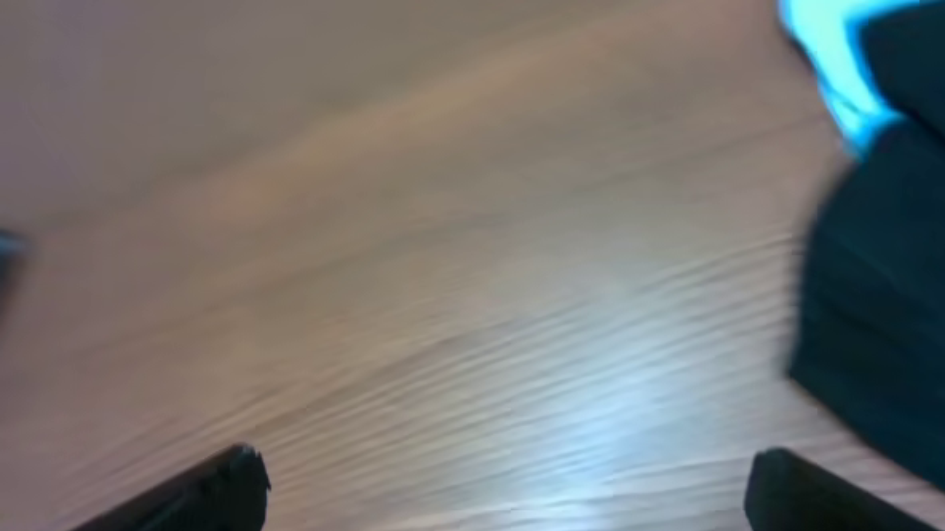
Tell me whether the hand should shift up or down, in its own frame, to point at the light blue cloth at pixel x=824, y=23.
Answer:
Up.
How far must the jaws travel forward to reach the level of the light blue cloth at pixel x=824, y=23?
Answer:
0.334 meters.
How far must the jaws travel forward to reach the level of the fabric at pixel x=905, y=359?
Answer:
0.176 meters.
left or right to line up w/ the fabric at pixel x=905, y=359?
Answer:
Right.
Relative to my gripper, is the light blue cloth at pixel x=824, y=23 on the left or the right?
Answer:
Right.
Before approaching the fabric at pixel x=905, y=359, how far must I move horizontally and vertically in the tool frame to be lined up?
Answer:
Right: 0.225 meters; down: 0.088 meters.
